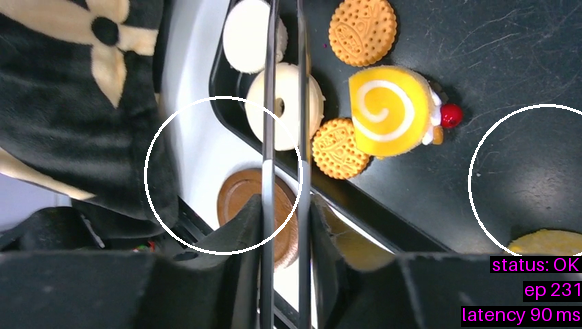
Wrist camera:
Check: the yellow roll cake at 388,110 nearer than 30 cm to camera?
Yes
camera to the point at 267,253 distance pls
About 11.6 cm.
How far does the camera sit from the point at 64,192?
It's about 31.1 cm away.
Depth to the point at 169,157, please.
I'd say 38.3 cm.
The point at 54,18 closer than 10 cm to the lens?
No
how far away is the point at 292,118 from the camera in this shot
22.9 cm or so.
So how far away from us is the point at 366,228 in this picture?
Looks like 21.9 cm.
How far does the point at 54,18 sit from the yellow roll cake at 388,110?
approx 27.4 cm
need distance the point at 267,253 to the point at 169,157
That's roughly 30.9 cm.
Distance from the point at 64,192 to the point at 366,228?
31.0 cm
